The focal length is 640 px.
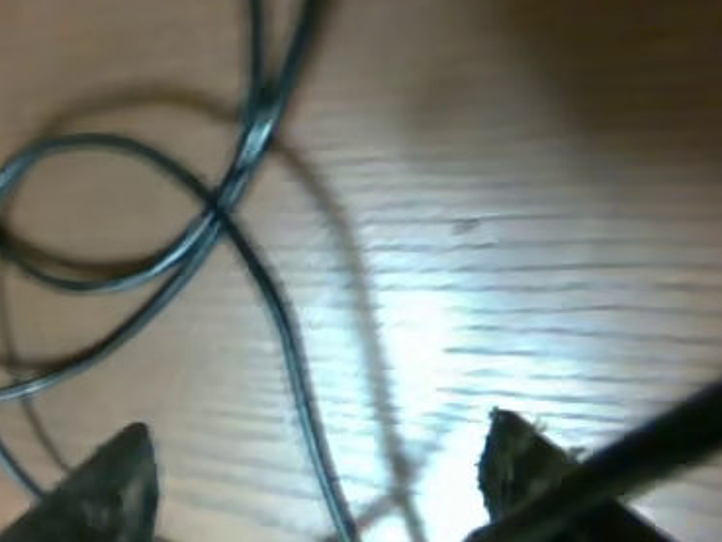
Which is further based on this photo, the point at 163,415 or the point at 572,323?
the point at 163,415

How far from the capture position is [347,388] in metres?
0.171

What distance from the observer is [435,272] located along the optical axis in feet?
0.504

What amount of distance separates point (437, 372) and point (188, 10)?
0.108m

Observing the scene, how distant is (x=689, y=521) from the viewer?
156 mm

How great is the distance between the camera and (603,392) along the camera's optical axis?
15.2 cm

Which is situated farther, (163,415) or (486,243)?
(163,415)

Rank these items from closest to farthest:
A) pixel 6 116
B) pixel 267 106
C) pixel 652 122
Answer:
pixel 652 122, pixel 267 106, pixel 6 116

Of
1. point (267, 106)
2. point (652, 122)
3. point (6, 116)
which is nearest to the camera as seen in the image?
point (652, 122)

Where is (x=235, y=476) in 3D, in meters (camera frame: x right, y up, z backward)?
(-0.038, -0.062, -0.192)

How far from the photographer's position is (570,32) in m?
0.130

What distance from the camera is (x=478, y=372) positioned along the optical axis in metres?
0.159

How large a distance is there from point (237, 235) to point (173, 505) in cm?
9.8

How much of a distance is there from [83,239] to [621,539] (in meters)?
0.160

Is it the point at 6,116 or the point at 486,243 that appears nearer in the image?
the point at 486,243

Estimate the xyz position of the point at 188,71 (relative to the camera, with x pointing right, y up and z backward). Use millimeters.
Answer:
(-43, 50, -155)

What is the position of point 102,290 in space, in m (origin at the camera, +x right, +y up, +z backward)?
(-0.077, -0.006, -0.184)

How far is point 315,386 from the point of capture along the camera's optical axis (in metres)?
0.174

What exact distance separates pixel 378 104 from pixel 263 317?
0.213 feet

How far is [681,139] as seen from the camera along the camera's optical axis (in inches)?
5.15

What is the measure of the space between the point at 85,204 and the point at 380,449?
10.8 centimetres

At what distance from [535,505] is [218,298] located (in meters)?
0.111

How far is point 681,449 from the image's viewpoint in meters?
0.151
